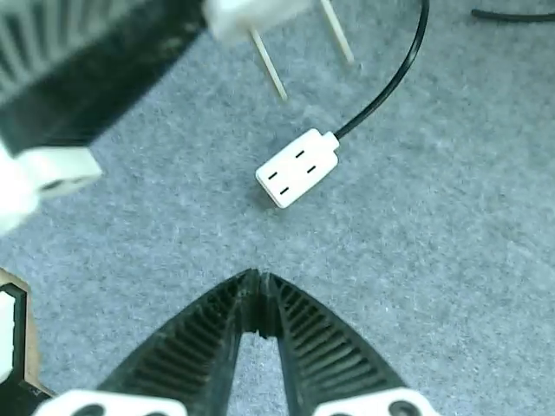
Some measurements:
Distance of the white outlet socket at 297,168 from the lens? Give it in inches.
9.6 in
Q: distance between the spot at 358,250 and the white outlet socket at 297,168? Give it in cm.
7.2 cm
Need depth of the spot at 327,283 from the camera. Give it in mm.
266 mm
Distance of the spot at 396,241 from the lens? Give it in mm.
267 mm
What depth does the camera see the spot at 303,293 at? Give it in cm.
12.0 cm
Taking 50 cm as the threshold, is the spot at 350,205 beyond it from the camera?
no
